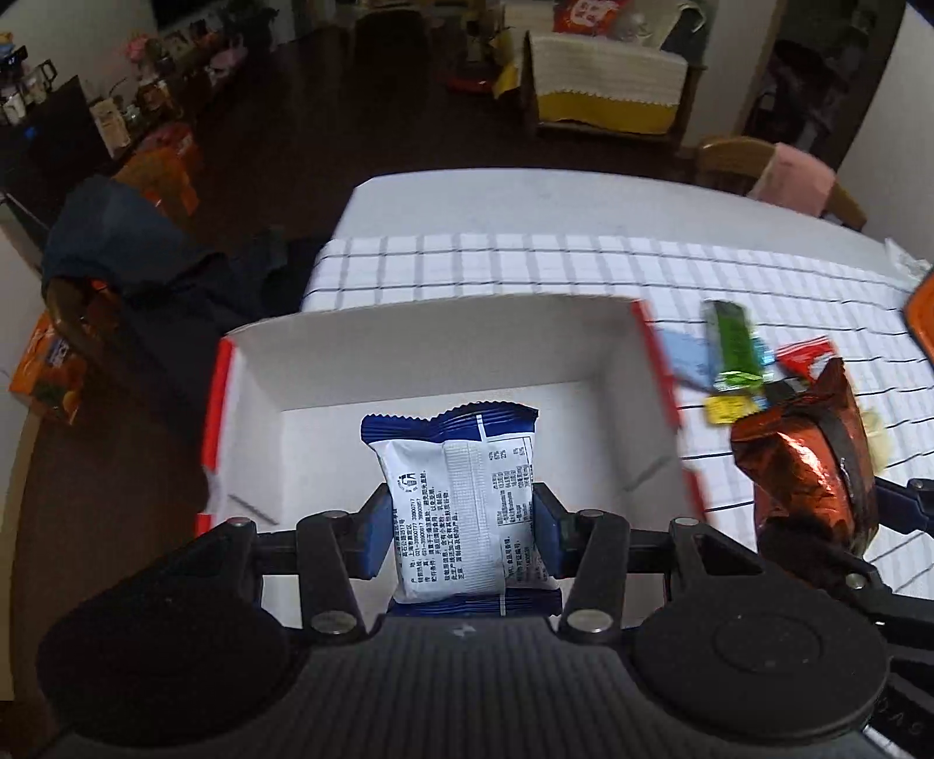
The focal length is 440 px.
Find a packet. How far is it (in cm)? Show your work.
Pixel: (459, 470)
Opposite edges: (448, 411), (468, 595)
Span in the image = √((468 - 448)² + (595 - 411)²) = 185 px
Physical span ≈ 6.2 cm
Distance from the camera = focal length × physical span / span in the image = 440 × 6.2 / 185 = 14.7 cm
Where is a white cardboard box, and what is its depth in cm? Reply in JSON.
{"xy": [296, 383], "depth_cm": 31.4}
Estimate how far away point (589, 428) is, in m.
0.340
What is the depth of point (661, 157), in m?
1.739
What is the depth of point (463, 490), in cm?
13.8
